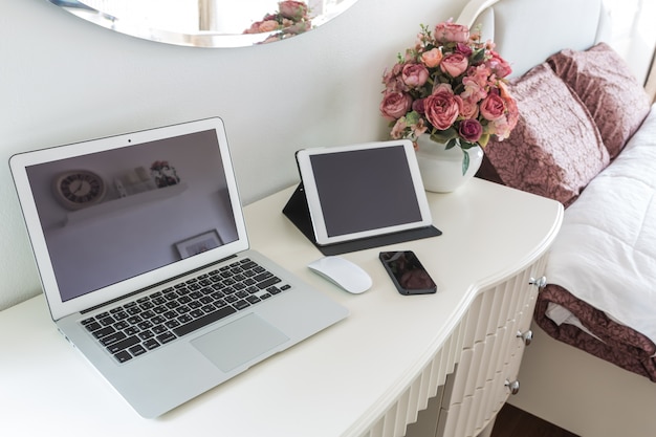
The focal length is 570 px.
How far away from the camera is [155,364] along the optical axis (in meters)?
0.75

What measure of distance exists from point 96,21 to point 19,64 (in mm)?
124

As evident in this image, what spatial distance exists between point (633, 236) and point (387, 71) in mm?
782

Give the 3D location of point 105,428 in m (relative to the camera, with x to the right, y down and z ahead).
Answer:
(-0.26, 0.24, 0.66)

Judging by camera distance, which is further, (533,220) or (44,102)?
(533,220)

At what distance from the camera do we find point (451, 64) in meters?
1.22

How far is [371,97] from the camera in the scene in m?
1.47

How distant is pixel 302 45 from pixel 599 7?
176cm

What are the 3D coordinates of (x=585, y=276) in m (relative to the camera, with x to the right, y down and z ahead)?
(0.62, 0.14, 1.37)

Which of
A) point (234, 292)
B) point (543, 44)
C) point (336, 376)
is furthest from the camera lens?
point (543, 44)

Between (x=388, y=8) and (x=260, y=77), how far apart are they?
1.48 ft

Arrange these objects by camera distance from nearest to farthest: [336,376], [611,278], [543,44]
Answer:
[336,376] → [611,278] → [543,44]

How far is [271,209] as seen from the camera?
1.21 meters

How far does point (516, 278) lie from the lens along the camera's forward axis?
114 cm

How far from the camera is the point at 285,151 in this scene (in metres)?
1.28

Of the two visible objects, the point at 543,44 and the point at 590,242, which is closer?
the point at 590,242

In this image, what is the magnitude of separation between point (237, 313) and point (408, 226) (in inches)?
17.0

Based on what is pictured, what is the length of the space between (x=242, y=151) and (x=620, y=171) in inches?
52.3

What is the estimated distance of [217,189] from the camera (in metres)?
0.98

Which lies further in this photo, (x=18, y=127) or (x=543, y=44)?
(x=543, y=44)

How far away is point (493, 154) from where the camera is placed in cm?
161

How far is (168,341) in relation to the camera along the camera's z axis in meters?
0.79

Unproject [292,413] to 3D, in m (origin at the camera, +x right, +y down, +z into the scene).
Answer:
(-0.04, 0.24, 0.69)
